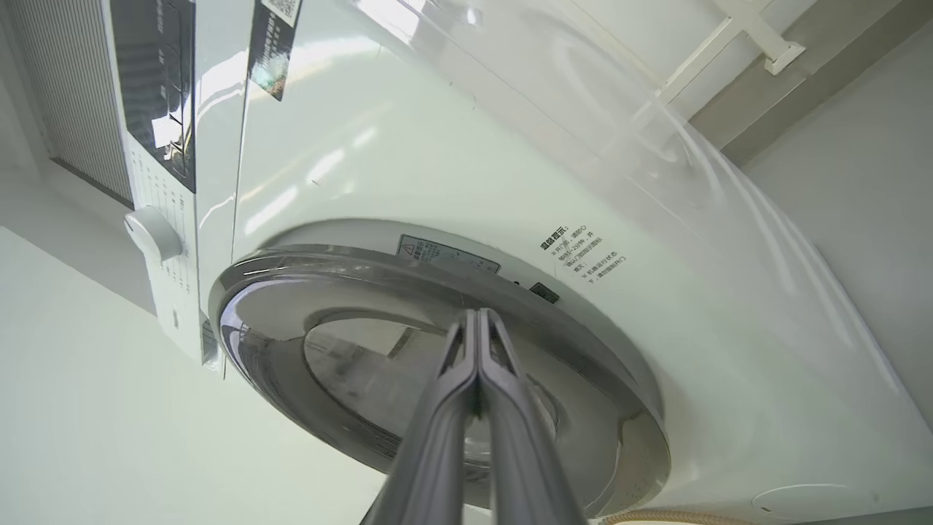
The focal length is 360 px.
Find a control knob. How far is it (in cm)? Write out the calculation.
Pixel: (152, 233)
Edges: (138, 209), (168, 259)
Size in the image = sqrt((168 - 138)**2 + (259 - 209)**2) = 58 px
True size ~ 4.9 cm
Distance = focal length * true size / size in the image = 360 * 4.9 / 58 = 30.4 cm
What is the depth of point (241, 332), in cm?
28.5
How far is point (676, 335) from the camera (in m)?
0.204
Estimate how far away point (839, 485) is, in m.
0.280
